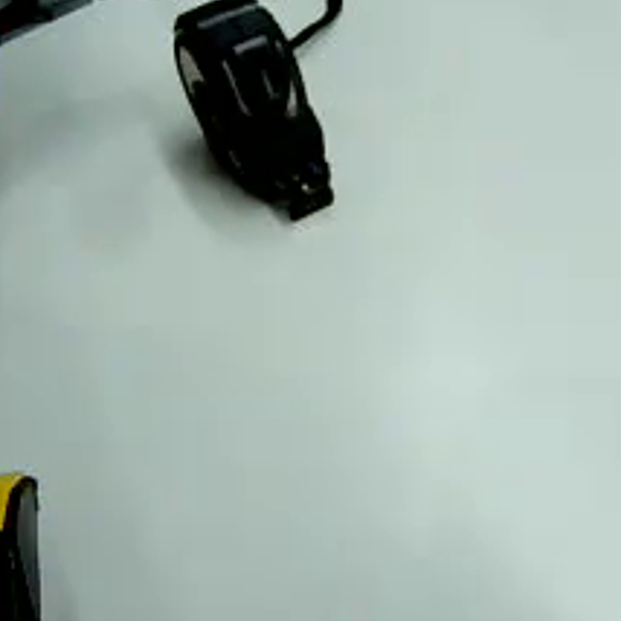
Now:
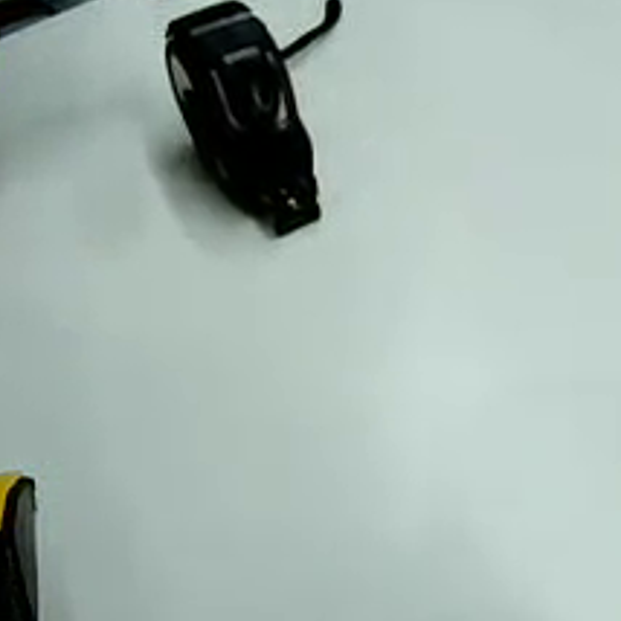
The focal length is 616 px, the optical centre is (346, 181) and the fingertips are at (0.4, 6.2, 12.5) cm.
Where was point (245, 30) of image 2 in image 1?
[252, 21]
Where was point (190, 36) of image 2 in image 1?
[198, 28]
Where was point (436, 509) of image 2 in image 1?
[442, 505]
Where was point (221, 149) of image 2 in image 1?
[233, 140]
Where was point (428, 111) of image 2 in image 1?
[432, 98]
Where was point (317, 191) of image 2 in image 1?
[329, 176]
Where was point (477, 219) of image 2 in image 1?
[485, 200]
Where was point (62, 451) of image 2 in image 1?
[71, 448]
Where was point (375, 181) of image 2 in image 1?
[383, 171]
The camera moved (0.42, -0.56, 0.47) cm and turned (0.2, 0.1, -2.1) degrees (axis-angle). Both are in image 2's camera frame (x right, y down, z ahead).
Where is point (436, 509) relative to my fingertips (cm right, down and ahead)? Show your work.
Same point in image 1: (442, 505)
Lens distortion: too large to triangulate
Estimated depth ≈ 17.6 cm
Right of the camera ≈ 2.9 cm
Down from the camera ≈ 10.5 cm
Offset = (right, down, depth) - fingertips = (2.9, 10.5, 17.6) - (0.4, 6.2, 12.5) = (2.5, 4.3, 5.1) cm
Between the fingers? no
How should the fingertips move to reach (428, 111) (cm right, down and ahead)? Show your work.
Same point in image 1: (432, 98)
Lens distortion: small
Without the rotation = (432, 98) rotated by (-0.2, -0.1, 2.1) degrees = (434, 103)
Parallax in y = 103 - 111 = -8 px, too small to triangulate
Estimated depth ≈ 34.3 cm
Right of the camera = (x - centre x) × depth / focal length = (428 - 346) × 34.3 / 616 = 4.6 cm
Down from the camera = (y - centre y) × depth / focal length = (111 - 181) × 34.3 / 616 = -3.9 cm
Offset = (right, down, depth) - fingertips = (4.6, -3.9, 34.3) - (0.4, 6.2, 12.5) = (4.2, -10.1, 21.8) cm
Between the fingers? no
